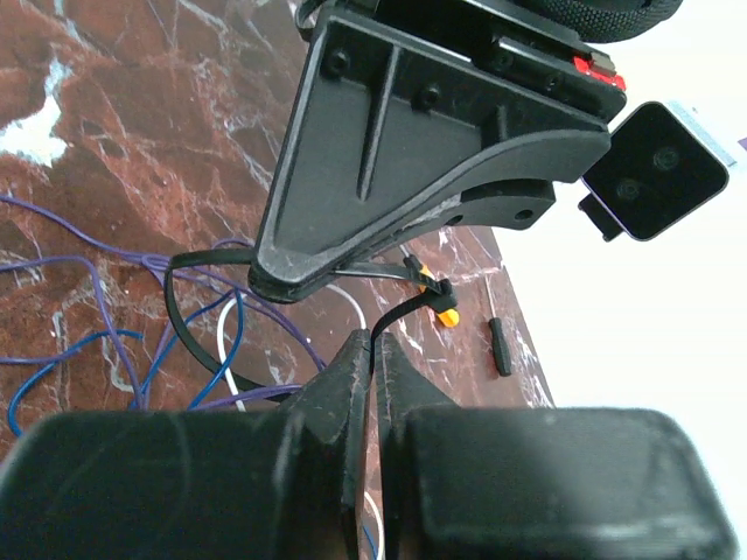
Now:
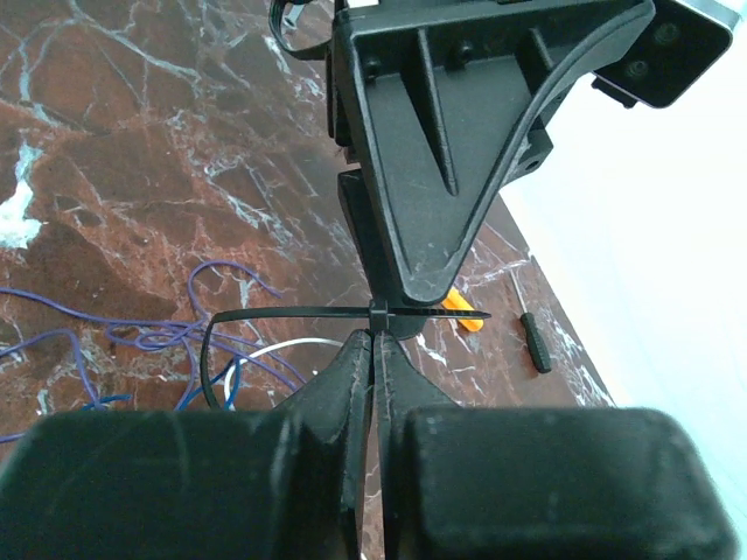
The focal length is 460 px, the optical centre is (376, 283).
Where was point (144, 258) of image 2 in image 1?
[162, 199]
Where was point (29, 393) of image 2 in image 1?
[45, 313]
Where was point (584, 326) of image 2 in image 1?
[541, 339]
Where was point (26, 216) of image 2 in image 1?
[52, 134]
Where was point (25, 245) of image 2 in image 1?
[49, 163]
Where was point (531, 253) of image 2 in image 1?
[503, 263]
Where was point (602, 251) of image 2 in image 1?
[569, 272]
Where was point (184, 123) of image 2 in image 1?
[209, 72]
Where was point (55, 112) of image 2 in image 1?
[87, 33]
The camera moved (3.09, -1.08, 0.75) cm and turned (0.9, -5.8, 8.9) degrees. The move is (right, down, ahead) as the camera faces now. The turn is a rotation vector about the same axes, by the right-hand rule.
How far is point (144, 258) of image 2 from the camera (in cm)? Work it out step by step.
Match in image 1: (162, 199)
Lens distortion: small
Without the rotation = (162, 199) rotated by (-0.9, 5.8, -8.9) degrees = (207, 239)
Shift in x = 207 − 144 = 63 px
Pixels from centre = 207 − 376 = -169 px
Depth = (focal length × move right − pixels from centre × move ahead) / shift = (460 × 3.09 − (-169) × 0.75) / 63 = (1421.4 − (-126.75)) / 63 = 1548.15 / 63 = 24.6 cm
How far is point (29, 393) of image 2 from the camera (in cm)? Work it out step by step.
Match in image 1: (45, 313)
Lens distortion: small
Without the rotation = (45, 313) rotated by (-0.9, 5.8, -8.9) degrees = (119, 362)
Shift in x = 119 − 29 = 90 px
Pixels from centre = 119 − 376 = -257 px
Depth = (focal length × move right − pixels from centre × move ahead) / shift = (460 × 3.09 − (-257) × 0.75) / 90 = (1421.4 − (-192.75)) / 90 = 1614.15 / 90 = 17.9 cm
